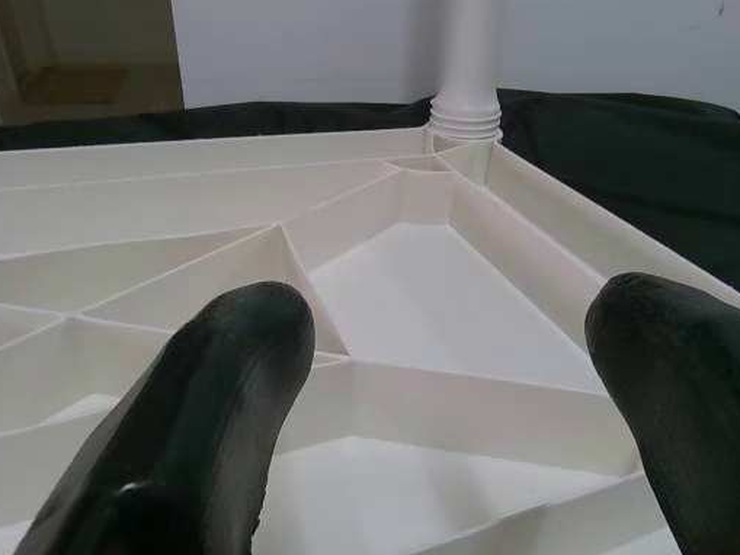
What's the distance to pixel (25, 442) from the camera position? 0.149 metres.
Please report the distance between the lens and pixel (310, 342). 0.097 metres.
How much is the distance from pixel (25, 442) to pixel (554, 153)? 0.351 metres.
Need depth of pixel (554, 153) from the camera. 0.397 metres.
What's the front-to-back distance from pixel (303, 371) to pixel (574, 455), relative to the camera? 0.083 metres.
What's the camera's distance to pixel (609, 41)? 0.492 metres.
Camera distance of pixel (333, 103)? 0.447 metres.
